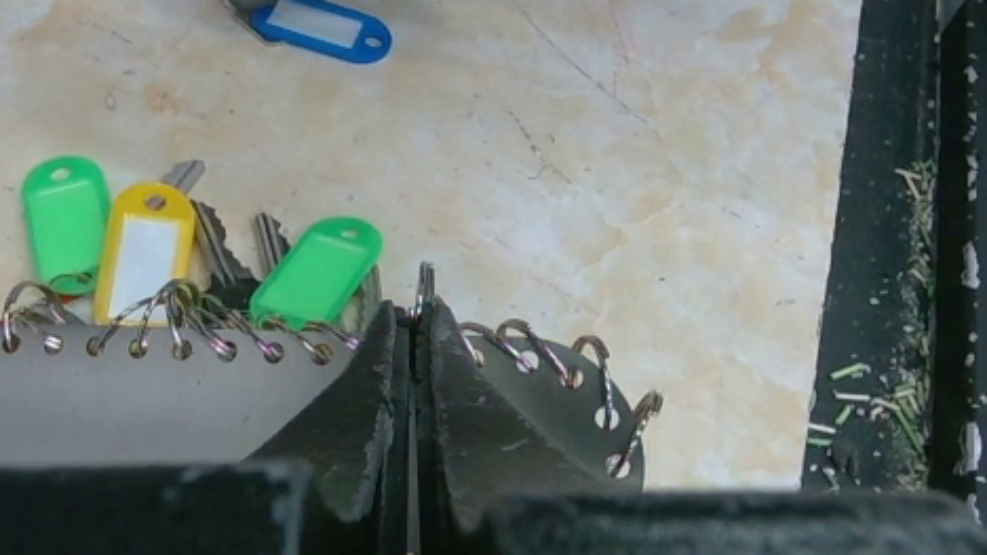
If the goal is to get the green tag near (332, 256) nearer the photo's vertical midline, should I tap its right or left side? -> left
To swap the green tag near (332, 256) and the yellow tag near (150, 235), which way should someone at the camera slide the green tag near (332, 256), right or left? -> left
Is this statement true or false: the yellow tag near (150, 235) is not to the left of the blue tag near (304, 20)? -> false
